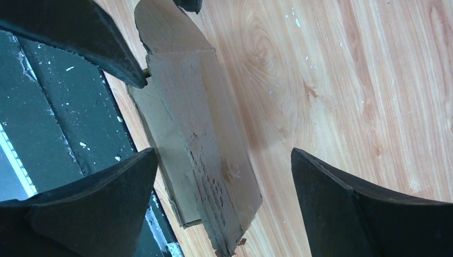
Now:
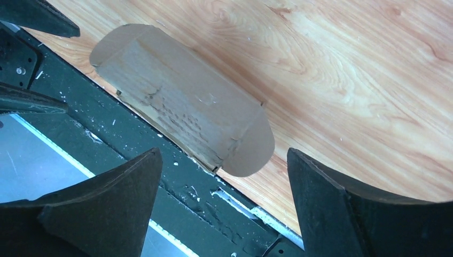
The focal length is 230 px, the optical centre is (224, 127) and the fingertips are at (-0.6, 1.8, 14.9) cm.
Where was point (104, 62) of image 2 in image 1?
[160, 53]
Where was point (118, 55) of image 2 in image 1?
[178, 57]
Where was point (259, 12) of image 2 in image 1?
[294, 78]
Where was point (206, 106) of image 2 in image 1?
[232, 179]
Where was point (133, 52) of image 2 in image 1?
[192, 66]
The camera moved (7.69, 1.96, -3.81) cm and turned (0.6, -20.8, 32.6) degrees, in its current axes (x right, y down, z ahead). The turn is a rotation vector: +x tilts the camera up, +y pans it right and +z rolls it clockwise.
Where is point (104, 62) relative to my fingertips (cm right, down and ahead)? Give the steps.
Same point in image 1: (160, 53)
Lens distortion: small
With the camera's turn undone = (160, 53) rotated by (-0.6, 20.8, -32.6) degrees = (214, 81)
Shift in x = 214 − 104 = 110 px
Pixels from centre = 214 − 224 = -10 px
Depth = (focal length × move right − pixels from centre × move ahead) ÷ shift = (230 × 7.69 − (-10) × (-3.81)) ÷ 110 = (1768.7 − 38.1) ÷ 110 = 1730.6 ÷ 110 = 15.7 cm
Right of the camera = (x − centre x) × depth ÷ focal length = (104 − 224) × 15.7 ÷ 230 = -8.2 cm
Down from the camera = (y − centre y) × depth ÷ focal length = (62 − 127) × 15.7 ÷ 230 = -4.4 cm
From the fingertips = (right, down, depth) − fingertips = (-8.2, -4.4, 15.7) − (-0.6, 1.8, 14.9) = (-7.6, -6.2, 0.8) cm
Between the fingers? no
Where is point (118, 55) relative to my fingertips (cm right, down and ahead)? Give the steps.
Same point in image 1: (178, 57)
Lens distortion: small
With the camera's turn undone = (178, 57) rotated by (-0.6, 20.8, -32.6) degrees = (229, 74)
Shift in x = 229 − 118 = 111 px
Pixels from centre = 229 − 224 = 5 px
Depth = (focal length × move right − pixels from centre × move ahead) ÷ shift = (230 × 7.69 − 5 × (-3.81)) ÷ 111 = (1768.7 − (-19.05)) ÷ 111 = 1787.75 ÷ 111 = 16.1 cm
Right of the camera = (x − centre x) × depth ÷ focal length = (118 − 224) × 16.1 ÷ 230 = -7.4 cm
Down from the camera = (y − centre y) × depth ÷ focal length = (55 − 127) × 16.1 ÷ 230 = -5.0 cm
From the fingertips = (right, down, depth) − fingertips = (-7.4, -5.0, 16.1) − (-0.6, 1.8, 14.9) = (-6.8, -6.8, 1.2) cm
Between the fingers? no
